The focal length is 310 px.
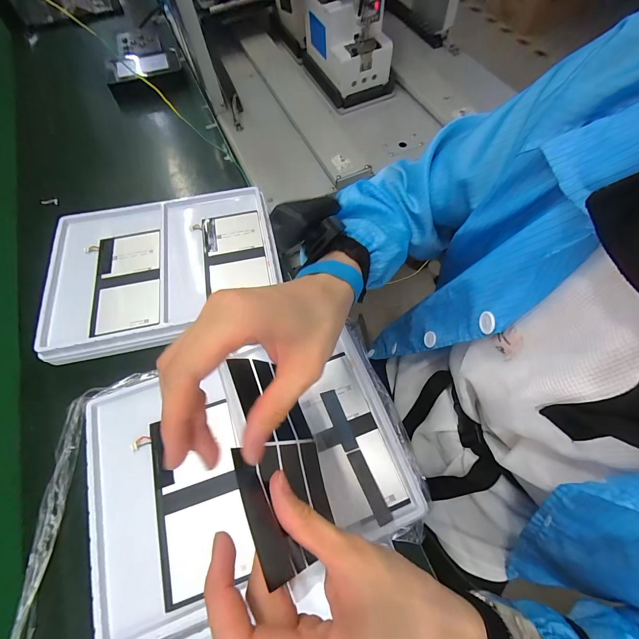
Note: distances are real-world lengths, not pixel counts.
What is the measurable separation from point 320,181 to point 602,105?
590 mm

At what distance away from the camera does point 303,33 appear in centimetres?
80.5

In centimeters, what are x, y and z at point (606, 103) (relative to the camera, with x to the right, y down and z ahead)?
(17.1, -12.9, 18.6)

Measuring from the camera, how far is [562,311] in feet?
0.71

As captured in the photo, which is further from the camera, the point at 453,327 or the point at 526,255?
the point at 453,327

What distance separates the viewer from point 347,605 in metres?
0.15

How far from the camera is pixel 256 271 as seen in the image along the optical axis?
464mm

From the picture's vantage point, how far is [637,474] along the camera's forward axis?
185 millimetres

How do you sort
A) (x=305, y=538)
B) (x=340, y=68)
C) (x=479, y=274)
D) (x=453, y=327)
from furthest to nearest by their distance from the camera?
(x=340, y=68)
(x=453, y=327)
(x=479, y=274)
(x=305, y=538)

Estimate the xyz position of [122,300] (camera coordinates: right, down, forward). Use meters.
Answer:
(-0.279, -0.027, 0.440)

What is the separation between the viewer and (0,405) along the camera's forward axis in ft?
2.07

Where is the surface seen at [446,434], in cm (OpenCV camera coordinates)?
(17.3, 15.6, 42.3)

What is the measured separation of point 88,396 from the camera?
378 millimetres

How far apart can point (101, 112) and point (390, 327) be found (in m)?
0.84

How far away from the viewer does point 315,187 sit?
0.72m

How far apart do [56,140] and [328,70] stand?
0.62m

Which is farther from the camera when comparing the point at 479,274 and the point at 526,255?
the point at 479,274

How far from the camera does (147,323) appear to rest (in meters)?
0.42

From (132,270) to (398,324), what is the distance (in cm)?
41.2

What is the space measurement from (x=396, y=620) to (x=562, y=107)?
313mm

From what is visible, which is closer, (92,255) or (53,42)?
(92,255)

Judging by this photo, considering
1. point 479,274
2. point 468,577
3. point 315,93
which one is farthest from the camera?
point 315,93

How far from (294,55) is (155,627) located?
1137 millimetres
